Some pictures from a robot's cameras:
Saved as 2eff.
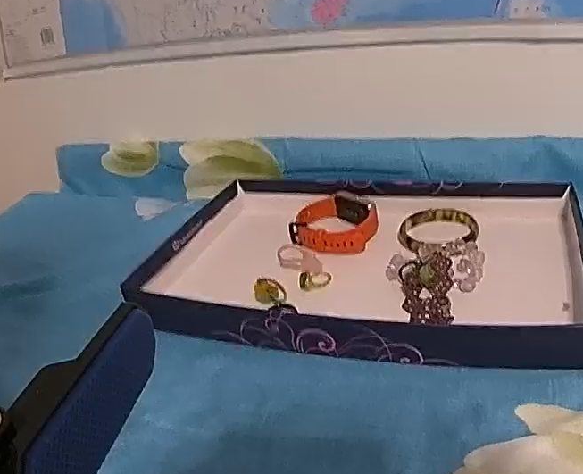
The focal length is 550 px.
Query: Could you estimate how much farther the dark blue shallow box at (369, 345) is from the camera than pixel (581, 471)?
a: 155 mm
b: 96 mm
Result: b
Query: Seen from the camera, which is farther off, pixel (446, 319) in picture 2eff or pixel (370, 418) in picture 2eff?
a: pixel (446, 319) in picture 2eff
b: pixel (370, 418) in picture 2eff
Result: a
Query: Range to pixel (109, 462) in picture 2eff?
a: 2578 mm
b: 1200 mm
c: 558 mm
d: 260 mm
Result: d
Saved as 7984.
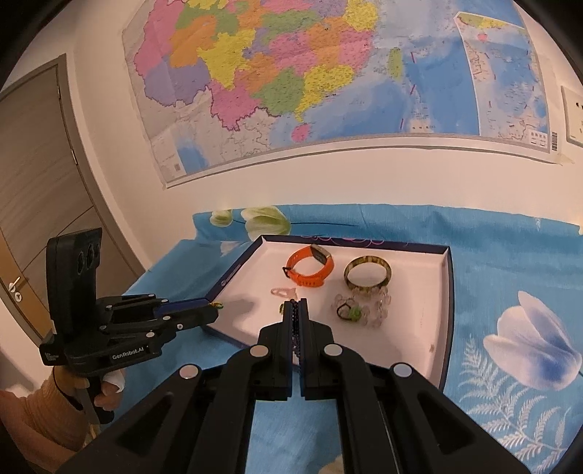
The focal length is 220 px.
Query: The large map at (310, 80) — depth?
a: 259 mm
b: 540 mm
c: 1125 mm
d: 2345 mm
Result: a
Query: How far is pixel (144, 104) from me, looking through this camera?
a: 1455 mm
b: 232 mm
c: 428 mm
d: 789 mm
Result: c
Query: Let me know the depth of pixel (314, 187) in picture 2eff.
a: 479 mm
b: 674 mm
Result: a
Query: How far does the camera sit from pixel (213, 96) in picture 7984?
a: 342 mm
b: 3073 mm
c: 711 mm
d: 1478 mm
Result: a
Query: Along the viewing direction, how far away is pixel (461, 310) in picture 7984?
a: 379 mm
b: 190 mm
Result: b
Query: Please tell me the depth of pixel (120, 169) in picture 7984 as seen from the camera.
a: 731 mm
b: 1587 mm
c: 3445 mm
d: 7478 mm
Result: a
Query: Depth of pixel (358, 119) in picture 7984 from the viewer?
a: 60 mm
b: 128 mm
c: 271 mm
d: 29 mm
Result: c
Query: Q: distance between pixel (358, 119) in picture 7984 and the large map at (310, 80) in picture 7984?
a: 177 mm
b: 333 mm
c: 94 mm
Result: c
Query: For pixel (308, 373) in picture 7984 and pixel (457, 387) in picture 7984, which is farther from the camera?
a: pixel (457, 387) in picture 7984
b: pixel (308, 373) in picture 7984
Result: a
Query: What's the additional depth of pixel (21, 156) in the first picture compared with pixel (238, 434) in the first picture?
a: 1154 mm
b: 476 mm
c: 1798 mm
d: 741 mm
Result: b
